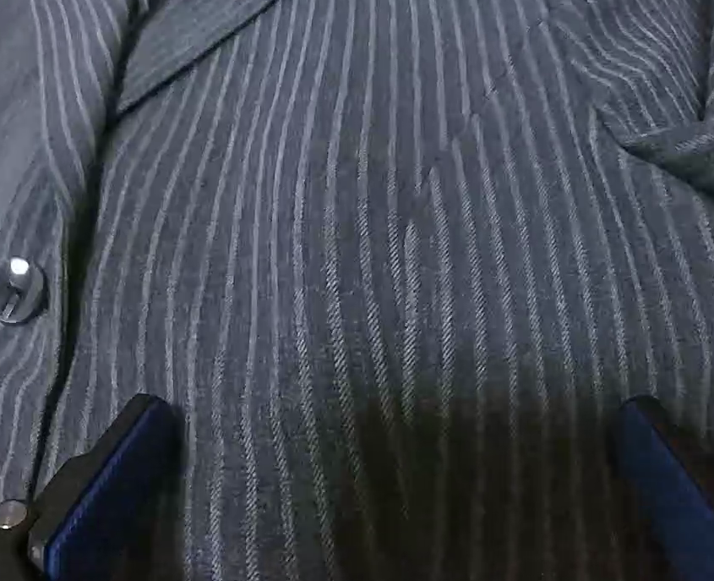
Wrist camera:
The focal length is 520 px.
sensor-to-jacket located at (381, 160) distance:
5.5 inches
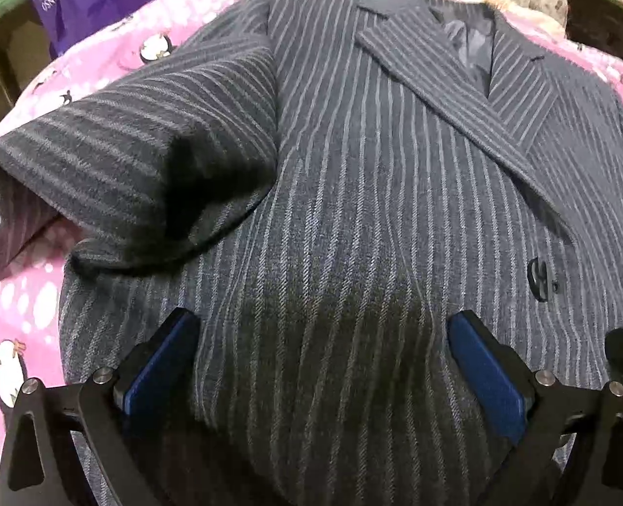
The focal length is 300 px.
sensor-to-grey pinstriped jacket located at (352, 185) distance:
4.8 inches
